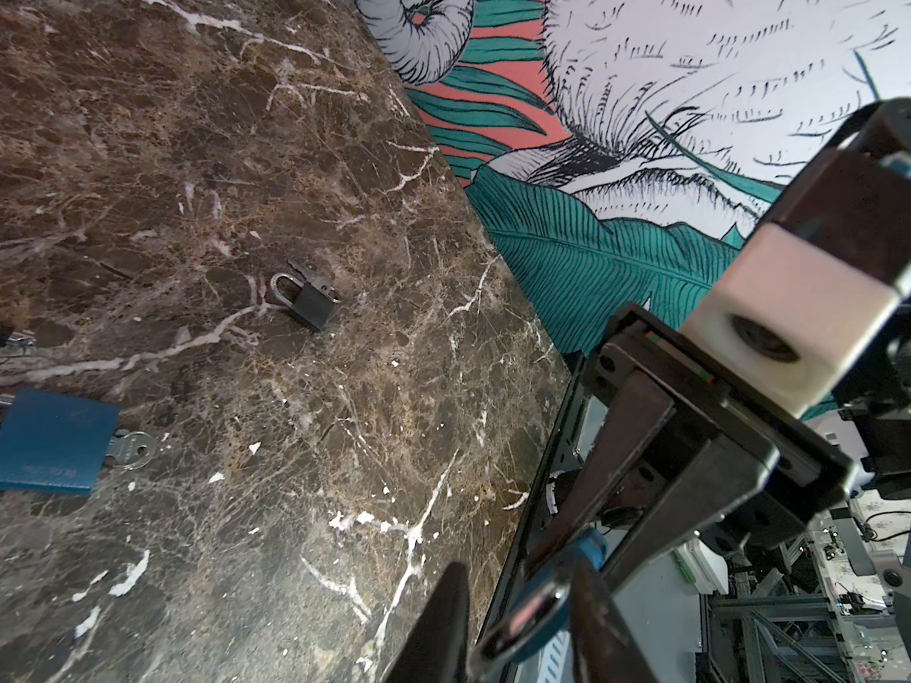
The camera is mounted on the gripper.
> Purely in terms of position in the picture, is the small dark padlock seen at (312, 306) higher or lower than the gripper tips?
higher
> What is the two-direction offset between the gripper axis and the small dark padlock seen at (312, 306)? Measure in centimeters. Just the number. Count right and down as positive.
(-16.5, 4.0)
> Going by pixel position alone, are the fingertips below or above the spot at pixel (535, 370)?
below
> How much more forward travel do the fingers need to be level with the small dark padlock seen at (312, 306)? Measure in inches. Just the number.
10.4
